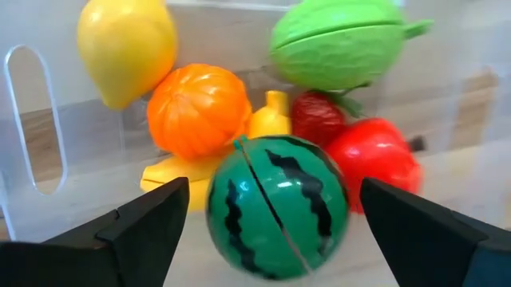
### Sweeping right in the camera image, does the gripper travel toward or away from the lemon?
away from

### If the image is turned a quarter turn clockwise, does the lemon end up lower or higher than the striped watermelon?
higher

